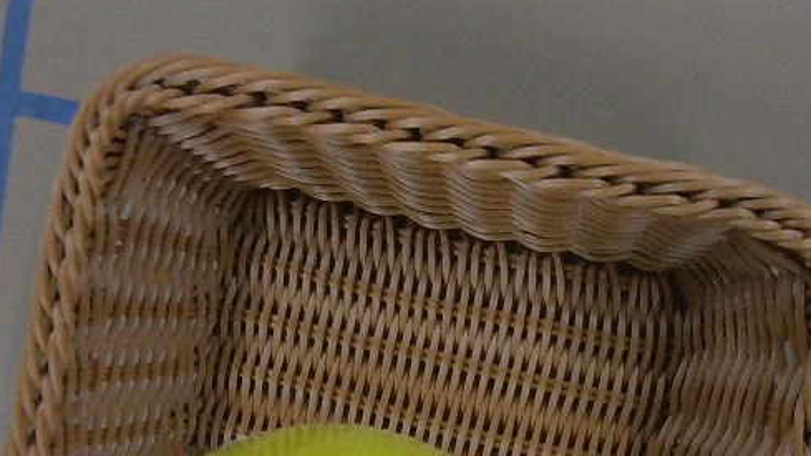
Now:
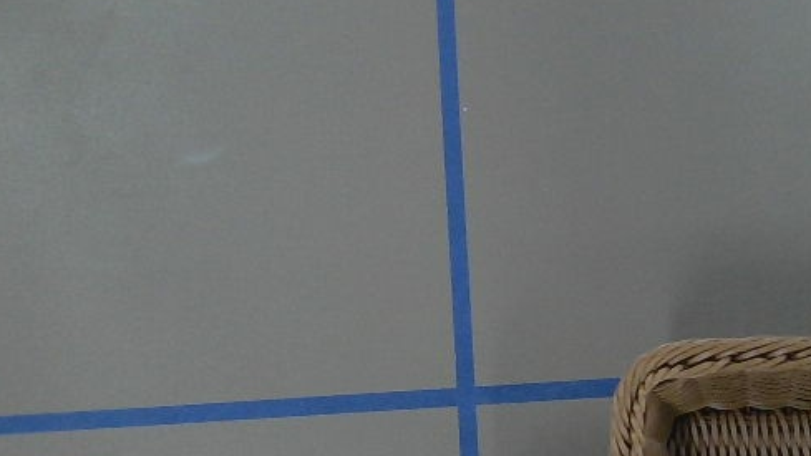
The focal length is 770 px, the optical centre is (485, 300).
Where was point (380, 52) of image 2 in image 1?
out of view
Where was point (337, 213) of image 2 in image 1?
out of view
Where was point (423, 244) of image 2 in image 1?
out of view
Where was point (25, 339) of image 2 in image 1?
out of view
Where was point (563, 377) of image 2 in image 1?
hidden
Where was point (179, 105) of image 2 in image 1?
out of view
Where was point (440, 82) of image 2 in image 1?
out of view
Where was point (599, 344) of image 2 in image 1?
hidden
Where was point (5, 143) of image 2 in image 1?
out of view
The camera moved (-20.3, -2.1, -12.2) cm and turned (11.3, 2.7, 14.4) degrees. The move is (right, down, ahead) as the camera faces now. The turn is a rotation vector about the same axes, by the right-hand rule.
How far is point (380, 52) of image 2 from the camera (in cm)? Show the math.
Match in image 1: out of view, so can't triangulate
Depth ≈ 44.5 cm
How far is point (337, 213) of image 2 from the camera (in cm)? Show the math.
Match in image 1: out of view, so can't triangulate
Depth ≈ 43.7 cm
